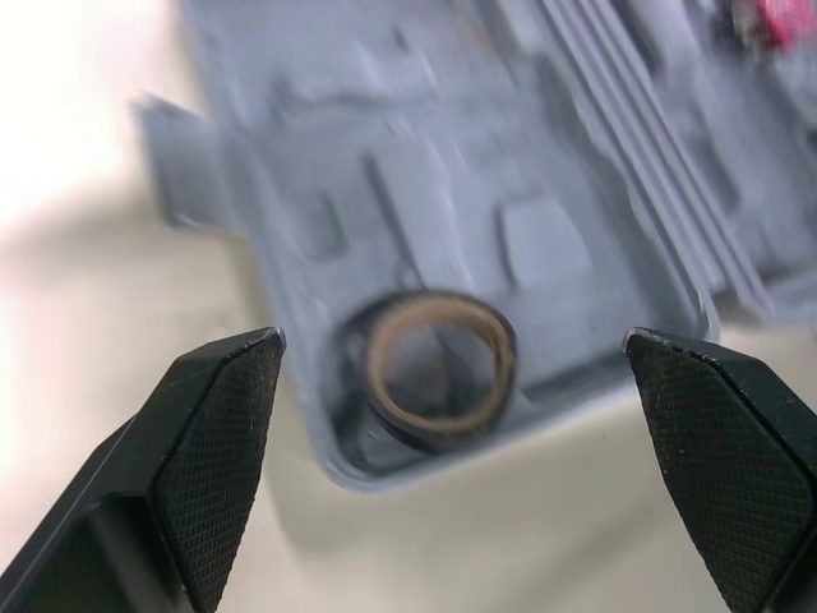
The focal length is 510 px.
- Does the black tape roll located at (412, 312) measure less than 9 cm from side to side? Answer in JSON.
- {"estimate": true}
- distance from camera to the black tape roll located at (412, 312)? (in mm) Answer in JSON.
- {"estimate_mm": 136}
